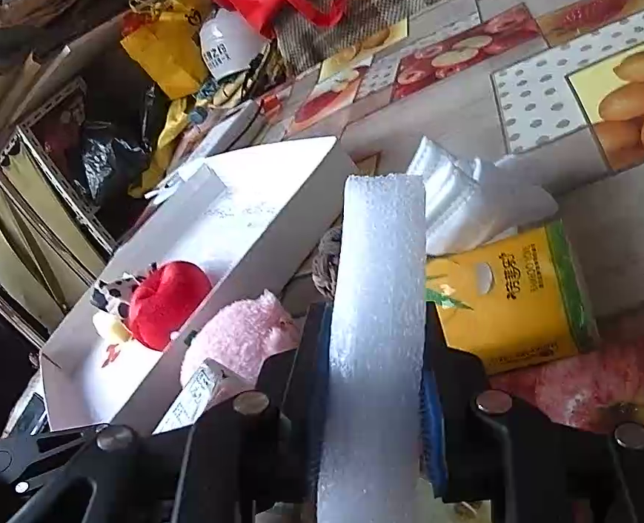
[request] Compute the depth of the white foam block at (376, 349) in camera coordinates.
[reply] 8.8 cm
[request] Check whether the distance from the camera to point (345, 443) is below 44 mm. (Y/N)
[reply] N
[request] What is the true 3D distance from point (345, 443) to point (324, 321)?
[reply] 2.8 cm
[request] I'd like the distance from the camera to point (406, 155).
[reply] 32.8 cm
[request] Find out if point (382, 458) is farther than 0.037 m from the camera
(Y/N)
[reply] Y
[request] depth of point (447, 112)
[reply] 33.4 cm
